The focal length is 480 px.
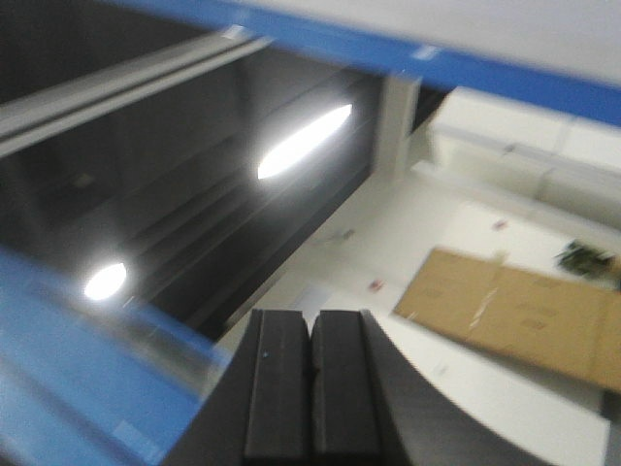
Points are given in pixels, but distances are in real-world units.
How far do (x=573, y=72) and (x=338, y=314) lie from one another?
0.428 meters

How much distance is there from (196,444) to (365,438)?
27mm

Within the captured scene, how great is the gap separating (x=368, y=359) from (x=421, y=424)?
0.023 m

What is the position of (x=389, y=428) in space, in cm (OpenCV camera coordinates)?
(1.3, 3.3, 7.6)

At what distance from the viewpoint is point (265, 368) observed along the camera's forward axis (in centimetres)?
9.2

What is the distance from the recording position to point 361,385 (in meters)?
0.089

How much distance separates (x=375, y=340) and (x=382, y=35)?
1.568 feet

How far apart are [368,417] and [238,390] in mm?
24

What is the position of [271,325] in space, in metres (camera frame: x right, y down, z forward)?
(-0.009, 0.024, 0.108)

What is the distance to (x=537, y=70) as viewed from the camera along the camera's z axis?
0.462 m

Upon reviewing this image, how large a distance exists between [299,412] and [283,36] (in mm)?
569

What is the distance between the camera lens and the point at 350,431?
8.0cm

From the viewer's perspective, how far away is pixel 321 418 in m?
0.082

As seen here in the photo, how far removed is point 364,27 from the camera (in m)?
0.526

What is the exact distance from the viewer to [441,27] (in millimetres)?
485

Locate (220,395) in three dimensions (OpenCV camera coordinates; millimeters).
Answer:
(-16, 32, 87)

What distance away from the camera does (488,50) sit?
0.475 meters

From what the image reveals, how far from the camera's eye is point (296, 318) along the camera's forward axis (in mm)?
112
